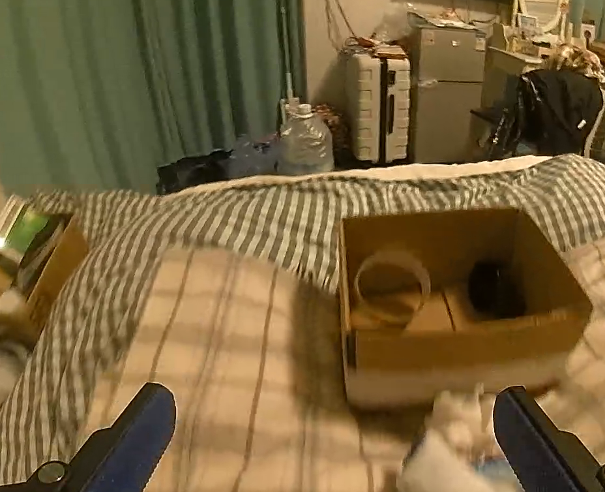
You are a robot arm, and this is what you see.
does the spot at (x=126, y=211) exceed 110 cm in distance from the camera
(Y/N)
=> N.
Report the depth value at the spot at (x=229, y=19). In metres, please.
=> About 2.015 m from the camera.
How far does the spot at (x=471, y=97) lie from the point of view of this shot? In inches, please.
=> The camera is 78.5 in from the spot at (x=471, y=97).
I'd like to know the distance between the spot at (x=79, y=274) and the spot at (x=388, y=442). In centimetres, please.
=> That's roughly 41.7 cm.
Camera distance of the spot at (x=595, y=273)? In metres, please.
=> The camera is 0.406 m from the spot at (x=595, y=273).
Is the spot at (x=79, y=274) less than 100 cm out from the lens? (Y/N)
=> Y.
